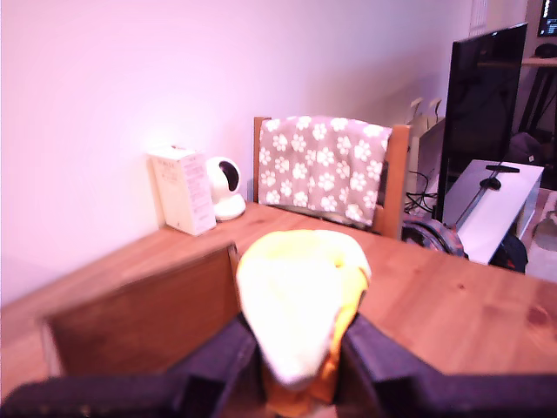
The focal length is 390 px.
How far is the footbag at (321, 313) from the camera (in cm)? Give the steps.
Real span ≈ 2.8 cm
Endpoints: (253, 332), (359, 303)
Span in the image = √((359 - 253)² + (332 - 303)²) = 110 px
Depth = focal length × real span / span in the image = 390 × 2.8 / 110 = 9.9 cm
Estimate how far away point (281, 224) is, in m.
0.732
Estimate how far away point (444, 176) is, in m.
1.043
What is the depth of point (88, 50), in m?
0.555
